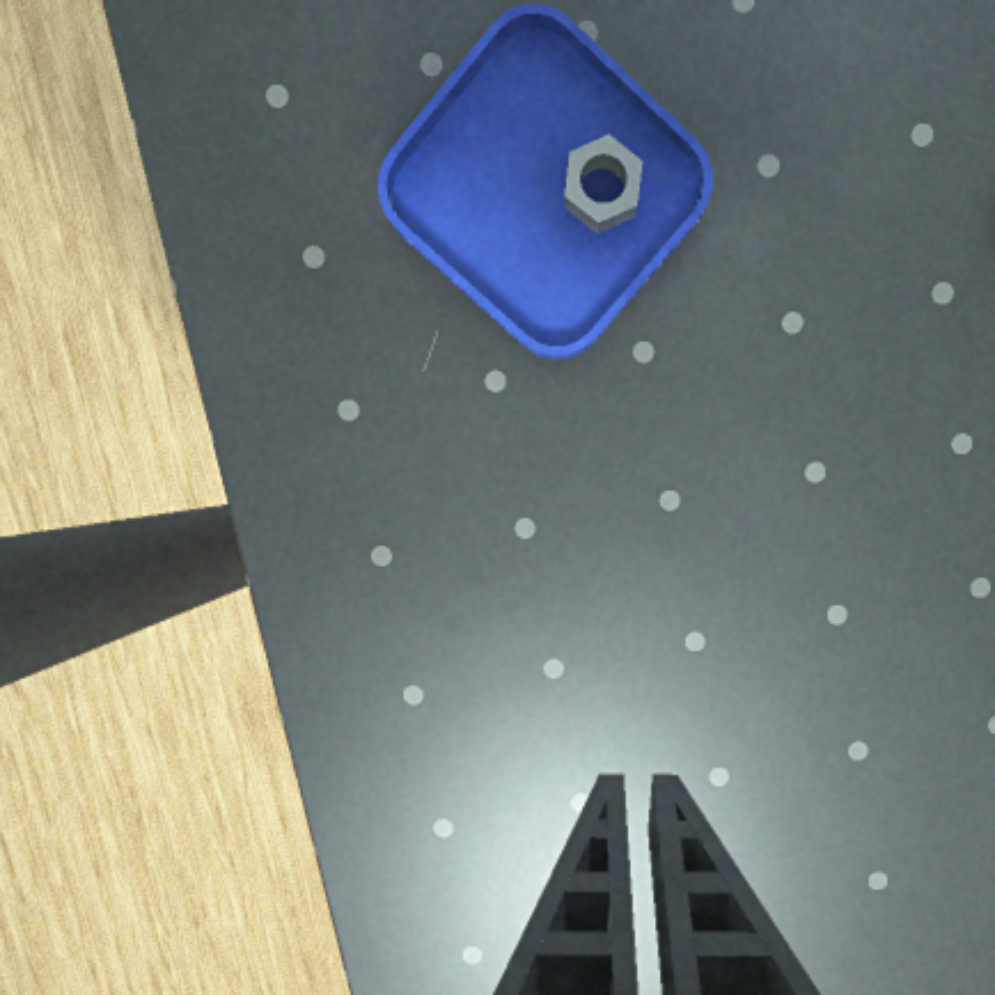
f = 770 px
[request] Say whether pixel (512, 750) is left of the gripper. (Y/N)
[reply] Y.
[request] In order to align with the tray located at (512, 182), should the arm translate left or right?
[reply] Pretty sure it's left.
[request] If we only count the gripper's forward direction, how far is the tray from the fingertips?
[reply] That'd be 0.23 m.
[request] Pixel (519, 764): left or right of the hand?
[reply] Pixel (519, 764)? left.
[request] How far ahead of the fingertips, in the direction they point, is the nut located at (601, 159)?
[reply] That'd be 0.22 m.
[request] How far in front of the tool tip does pixel (519, 764) sit along the gripper's axis, ignoring sideways offset?
[reply] About 0.13 m along the axis.
[request] Would moving the gripper 0.085 m in its pointing direction leave it still before pixel (512, 750)? (Y/N)
[reply] Y.
